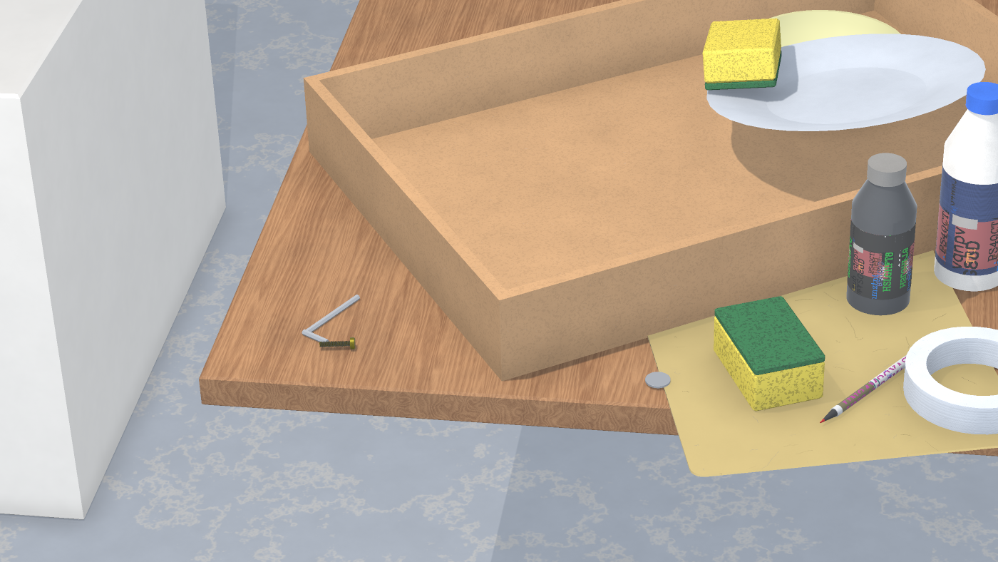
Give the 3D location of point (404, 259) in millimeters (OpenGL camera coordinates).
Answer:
(-78, 17, -2035)

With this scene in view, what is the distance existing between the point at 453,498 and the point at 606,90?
1.119m

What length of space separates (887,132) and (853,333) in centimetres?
32.2

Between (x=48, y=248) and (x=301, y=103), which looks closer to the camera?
(x=48, y=248)

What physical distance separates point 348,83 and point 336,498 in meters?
1.212

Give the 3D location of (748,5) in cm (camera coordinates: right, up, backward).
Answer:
(23.7, 26.1, -232.5)

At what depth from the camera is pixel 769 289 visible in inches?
77.67

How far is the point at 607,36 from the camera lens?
2.270 meters

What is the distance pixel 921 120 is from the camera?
2213 millimetres

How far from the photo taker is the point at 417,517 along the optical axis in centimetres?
324.8

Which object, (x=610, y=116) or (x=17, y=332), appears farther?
(x=17, y=332)

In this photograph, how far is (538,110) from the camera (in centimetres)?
224.7

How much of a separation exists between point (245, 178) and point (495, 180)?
1901 millimetres

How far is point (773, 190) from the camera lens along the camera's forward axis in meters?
2.118

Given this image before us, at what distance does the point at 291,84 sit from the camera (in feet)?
13.984

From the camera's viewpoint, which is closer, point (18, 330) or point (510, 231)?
point (510, 231)

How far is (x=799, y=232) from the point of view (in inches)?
77.01
